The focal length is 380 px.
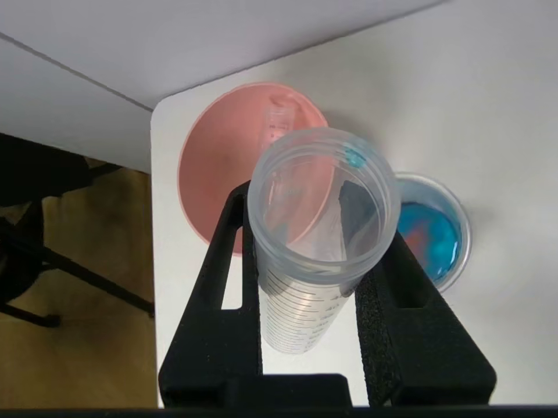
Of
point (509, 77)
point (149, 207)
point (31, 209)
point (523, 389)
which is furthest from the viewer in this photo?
point (149, 207)

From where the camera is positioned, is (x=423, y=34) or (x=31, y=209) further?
(x=31, y=209)

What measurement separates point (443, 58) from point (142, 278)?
4.504 ft

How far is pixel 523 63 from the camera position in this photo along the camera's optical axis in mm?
307

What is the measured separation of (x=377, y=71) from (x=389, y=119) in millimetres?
50

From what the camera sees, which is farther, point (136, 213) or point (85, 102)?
point (136, 213)

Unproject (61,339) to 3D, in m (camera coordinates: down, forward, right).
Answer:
(0.581, 1.638, -0.969)

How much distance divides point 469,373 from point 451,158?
0.290m

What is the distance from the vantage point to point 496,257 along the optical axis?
0.301 metres

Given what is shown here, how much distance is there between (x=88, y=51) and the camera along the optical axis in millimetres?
357

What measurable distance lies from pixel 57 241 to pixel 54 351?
49.4cm

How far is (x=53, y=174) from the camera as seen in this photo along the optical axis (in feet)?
3.308

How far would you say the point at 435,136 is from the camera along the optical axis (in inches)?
12.97

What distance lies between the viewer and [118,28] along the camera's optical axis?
12.90 inches

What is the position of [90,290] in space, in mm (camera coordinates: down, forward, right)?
(350, 1584, -809)

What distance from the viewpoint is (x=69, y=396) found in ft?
5.169

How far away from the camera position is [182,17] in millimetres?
322
